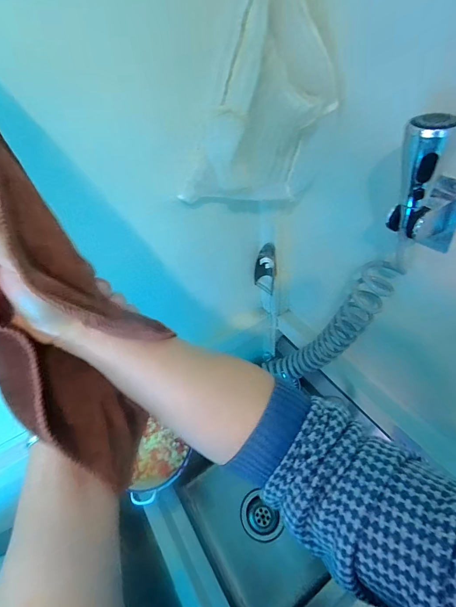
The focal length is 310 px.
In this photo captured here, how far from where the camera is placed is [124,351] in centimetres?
22.6

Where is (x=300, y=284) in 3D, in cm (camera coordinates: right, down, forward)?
(16.2, -4.3, 69.2)

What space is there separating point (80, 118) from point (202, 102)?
0.158 metres

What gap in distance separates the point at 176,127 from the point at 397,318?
0.438m

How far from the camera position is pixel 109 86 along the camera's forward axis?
384 millimetres

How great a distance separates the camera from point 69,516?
21.2 cm

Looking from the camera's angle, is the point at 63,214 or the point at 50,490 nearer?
the point at 50,490

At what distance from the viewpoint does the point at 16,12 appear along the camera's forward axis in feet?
1.000

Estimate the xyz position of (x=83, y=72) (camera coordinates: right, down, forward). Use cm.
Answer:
(-17.2, -27.6, 36.6)

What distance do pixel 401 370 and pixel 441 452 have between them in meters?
0.152

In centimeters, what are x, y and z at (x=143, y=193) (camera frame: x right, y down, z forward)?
(-12.9, -16.8, 47.2)

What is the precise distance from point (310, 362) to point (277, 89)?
1.638 ft

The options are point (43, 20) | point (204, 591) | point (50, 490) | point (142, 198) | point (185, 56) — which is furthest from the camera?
point (204, 591)

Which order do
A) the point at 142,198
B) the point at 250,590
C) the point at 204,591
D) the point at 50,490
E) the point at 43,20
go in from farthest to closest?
1. the point at 250,590
2. the point at 204,591
3. the point at 142,198
4. the point at 43,20
5. the point at 50,490

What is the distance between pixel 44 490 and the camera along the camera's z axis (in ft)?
0.702

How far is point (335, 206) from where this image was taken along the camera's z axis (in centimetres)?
51.7

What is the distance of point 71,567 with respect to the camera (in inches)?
8.00

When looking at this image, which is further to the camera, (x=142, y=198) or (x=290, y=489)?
(x=142, y=198)

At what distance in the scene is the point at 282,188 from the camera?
1.606ft

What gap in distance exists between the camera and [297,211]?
0.591 meters

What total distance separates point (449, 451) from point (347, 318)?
272 millimetres

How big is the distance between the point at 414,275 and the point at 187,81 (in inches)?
15.85

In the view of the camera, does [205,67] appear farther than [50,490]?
Yes
